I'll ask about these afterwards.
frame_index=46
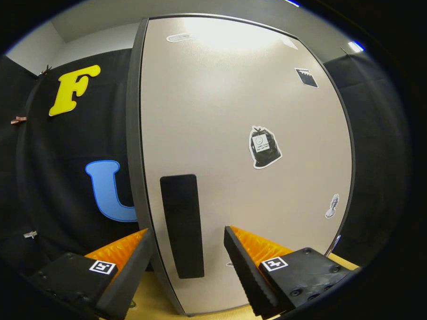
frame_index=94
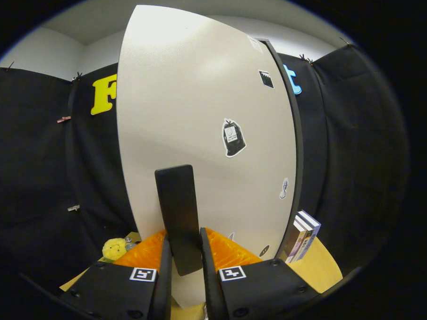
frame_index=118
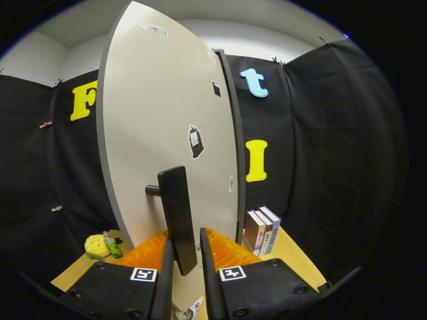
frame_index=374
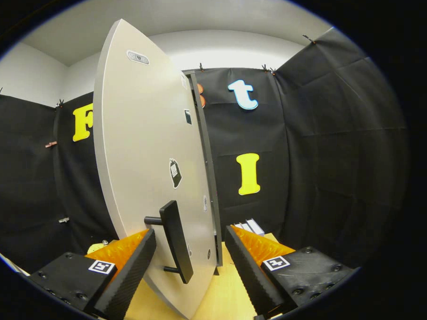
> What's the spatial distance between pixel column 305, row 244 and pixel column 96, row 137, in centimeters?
~120.0 cm.
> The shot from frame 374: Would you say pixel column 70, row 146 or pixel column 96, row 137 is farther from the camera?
Pixel column 70, row 146.
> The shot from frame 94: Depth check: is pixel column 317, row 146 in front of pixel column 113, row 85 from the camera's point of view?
No.
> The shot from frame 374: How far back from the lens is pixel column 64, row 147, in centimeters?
~70.1 cm.
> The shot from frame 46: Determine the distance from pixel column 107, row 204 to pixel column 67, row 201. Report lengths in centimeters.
~20.7 cm.
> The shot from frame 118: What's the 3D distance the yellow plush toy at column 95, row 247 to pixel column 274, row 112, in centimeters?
~133.1 cm.
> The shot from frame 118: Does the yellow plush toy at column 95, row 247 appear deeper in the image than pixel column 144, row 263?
Yes.
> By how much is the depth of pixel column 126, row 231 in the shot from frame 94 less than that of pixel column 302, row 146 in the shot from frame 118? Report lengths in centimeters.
15.8 cm.
